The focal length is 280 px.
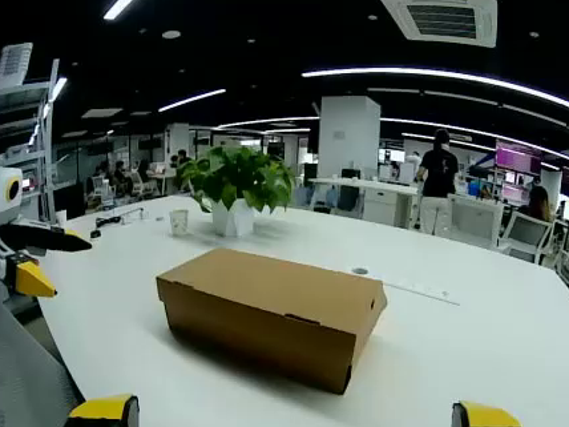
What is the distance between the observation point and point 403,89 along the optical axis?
480.8 centimetres

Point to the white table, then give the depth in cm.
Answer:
(492, 342), 34.6 cm

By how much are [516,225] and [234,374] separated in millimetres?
2674

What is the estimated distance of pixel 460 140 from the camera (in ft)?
17.69

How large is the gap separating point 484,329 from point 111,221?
144.3 cm

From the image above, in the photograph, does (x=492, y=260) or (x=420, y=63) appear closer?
(x=492, y=260)

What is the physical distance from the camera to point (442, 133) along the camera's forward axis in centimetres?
260.8

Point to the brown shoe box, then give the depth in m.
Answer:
(271, 313), 0.290 m

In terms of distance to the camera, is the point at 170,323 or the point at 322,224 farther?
the point at 322,224

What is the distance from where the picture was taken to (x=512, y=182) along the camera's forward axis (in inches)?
103.78

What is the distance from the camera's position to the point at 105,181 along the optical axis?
117.5 cm

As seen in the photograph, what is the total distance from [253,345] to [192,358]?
0.313 feet

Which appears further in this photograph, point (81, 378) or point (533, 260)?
point (533, 260)

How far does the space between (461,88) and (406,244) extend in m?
4.94

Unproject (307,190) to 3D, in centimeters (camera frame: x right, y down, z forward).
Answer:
(41.3, -41.0, 503.7)

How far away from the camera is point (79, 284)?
20.97 inches

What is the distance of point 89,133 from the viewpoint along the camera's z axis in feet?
16.95

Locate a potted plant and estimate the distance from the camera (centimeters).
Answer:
(237,184), 83.8 centimeters

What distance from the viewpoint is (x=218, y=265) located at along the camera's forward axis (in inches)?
16.70

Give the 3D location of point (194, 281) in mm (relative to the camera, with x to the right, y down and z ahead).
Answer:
(-124, 90, 364)
